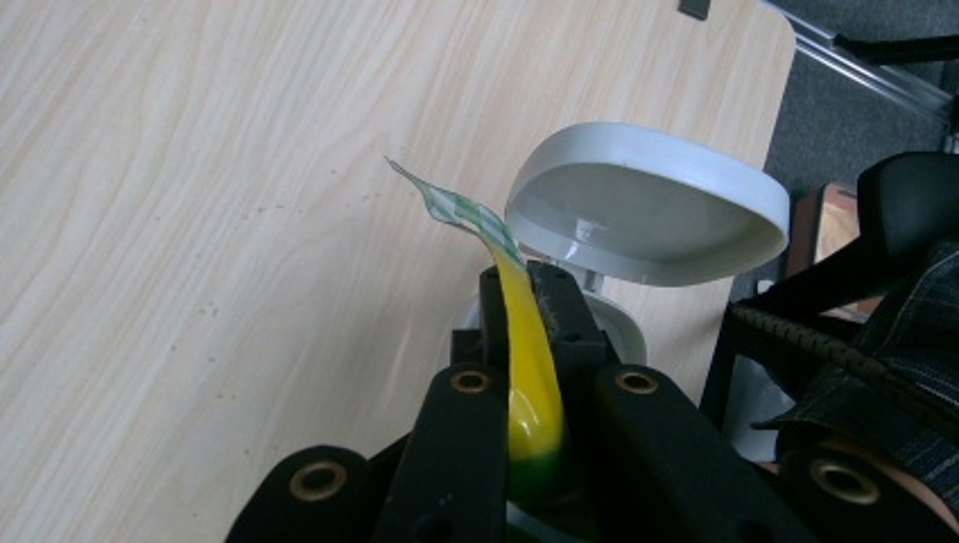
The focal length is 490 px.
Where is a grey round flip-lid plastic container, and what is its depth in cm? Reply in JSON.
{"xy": [650, 216], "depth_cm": 15.2}
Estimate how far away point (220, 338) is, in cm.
25.9
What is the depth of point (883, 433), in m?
0.198
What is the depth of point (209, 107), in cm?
27.9
